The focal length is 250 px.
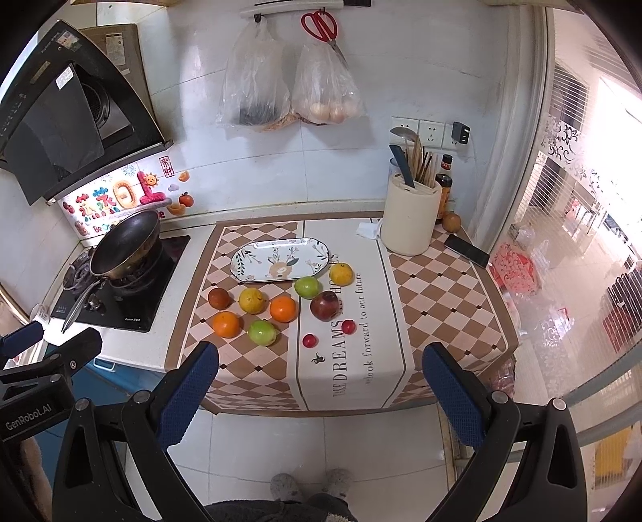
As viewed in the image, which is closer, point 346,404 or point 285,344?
point 285,344

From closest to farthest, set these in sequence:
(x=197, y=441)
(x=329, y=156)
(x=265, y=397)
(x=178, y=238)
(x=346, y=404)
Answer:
(x=265, y=397) < (x=346, y=404) < (x=329, y=156) < (x=178, y=238) < (x=197, y=441)

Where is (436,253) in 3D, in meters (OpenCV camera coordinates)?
(0.355, -0.057, 0.691)

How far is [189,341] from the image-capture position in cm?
53.6

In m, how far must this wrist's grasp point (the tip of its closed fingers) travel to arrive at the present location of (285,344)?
0.424

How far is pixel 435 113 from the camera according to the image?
1.885 ft

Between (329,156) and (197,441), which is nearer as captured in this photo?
(329,156)

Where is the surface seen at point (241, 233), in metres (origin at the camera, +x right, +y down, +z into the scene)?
(-0.264, -0.131, 0.804)

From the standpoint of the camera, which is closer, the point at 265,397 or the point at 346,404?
the point at 265,397

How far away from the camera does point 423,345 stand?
50.1 cm

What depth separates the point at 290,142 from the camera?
66.3 centimetres

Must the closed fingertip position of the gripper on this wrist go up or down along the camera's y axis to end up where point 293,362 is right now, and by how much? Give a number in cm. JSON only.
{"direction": "down", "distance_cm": 15.3}

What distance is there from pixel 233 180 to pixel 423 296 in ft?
2.235

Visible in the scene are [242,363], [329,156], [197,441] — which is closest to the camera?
[242,363]

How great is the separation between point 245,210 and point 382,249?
487mm

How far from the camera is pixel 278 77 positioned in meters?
0.458

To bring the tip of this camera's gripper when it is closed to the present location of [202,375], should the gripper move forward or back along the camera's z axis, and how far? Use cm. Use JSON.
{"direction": "back", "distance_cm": 3.8}

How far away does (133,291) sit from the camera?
2.092ft

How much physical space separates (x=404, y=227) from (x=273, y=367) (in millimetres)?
477

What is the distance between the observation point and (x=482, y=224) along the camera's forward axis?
71.4cm

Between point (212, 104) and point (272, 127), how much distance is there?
205mm

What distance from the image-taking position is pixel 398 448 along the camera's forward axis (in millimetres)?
936

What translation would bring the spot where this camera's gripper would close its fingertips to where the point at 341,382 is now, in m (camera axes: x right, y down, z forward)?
(0.045, 0.197, 0.356)

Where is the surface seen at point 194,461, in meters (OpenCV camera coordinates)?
(-0.646, 0.981, 0.879)

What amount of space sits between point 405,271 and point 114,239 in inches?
39.11

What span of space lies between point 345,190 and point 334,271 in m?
0.334

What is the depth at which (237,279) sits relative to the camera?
2.074ft
